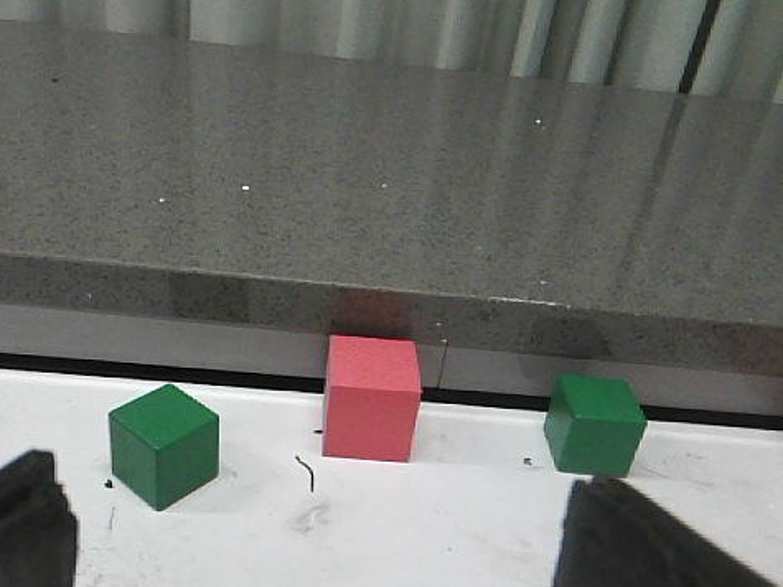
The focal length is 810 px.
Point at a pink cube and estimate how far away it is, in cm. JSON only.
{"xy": [373, 388], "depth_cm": 51.1}
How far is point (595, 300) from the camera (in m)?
0.57
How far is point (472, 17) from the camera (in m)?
1.07
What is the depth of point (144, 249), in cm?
56.6
